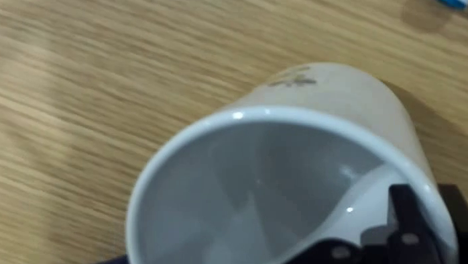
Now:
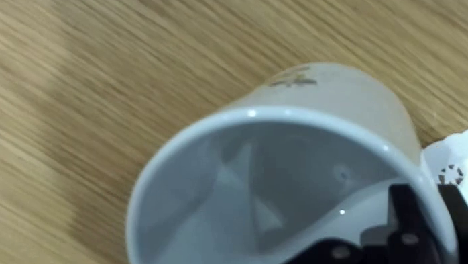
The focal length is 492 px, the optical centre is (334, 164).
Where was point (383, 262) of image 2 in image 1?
on the gripper
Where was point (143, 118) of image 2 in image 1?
[458, 157]
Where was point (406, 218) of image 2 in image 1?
on the gripper
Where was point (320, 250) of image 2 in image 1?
on the gripper
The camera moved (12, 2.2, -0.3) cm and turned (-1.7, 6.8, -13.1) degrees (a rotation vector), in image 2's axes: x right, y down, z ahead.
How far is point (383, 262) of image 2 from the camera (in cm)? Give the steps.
Match in image 1: it moves with the camera, so can't triangulate
Depth ≈ 12.6 cm
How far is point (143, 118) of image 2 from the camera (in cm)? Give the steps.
Match in image 1: (458, 157)
Lens distortion: small
Corrected for the turn = (458, 157) rotated by (1.7, -6.8, 13.1) degrees = (398, 164)
Shift in x = 398 − 143 = 255 px
Pixels from centre = 398 − 334 = 64 px
Depth = (focal length × move right − pixels from centre × move ahead) / shift = (492 × 12 − 64 × (-0.3)) / 255 = (5904 − (-19.2)) / 255 = 5923.2 / 255 = 23.2 cm
